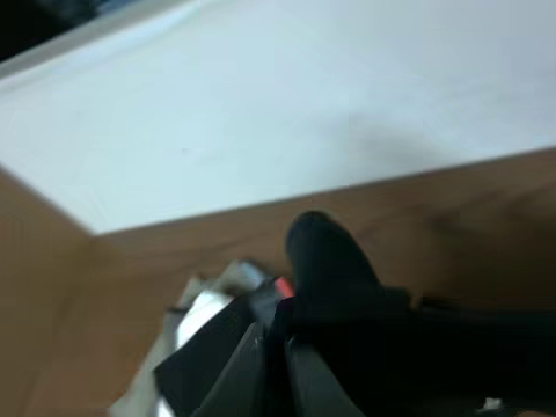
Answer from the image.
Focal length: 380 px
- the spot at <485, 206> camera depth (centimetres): 54.2
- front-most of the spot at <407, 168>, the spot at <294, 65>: spot at <294, 65>
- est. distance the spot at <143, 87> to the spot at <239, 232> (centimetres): 29.4
